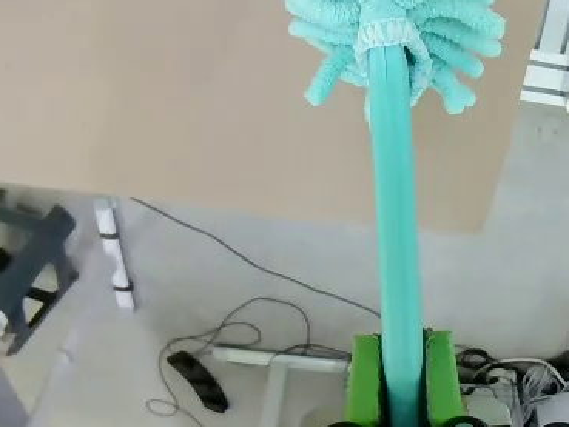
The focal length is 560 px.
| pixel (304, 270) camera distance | 173.3 centimeters |
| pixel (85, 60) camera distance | 45.5 centimeters |
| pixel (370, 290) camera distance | 174.0 centimeters |
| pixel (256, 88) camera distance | 44.7 centimeters |
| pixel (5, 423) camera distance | 279.1 centimeters |
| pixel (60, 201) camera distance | 173.6 centimeters |
